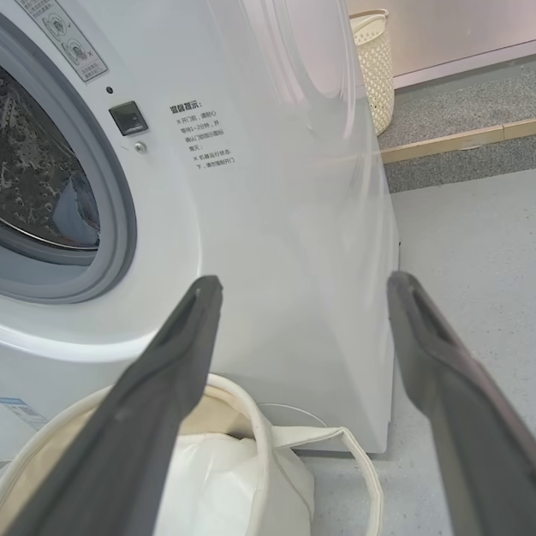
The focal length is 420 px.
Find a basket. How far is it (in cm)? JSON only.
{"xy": [369, 20], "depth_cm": 94.7}
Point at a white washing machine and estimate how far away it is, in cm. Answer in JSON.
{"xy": [64, 117], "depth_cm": 32.0}
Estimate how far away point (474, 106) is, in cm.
103.2
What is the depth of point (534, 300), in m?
0.68
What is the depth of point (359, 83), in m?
0.64
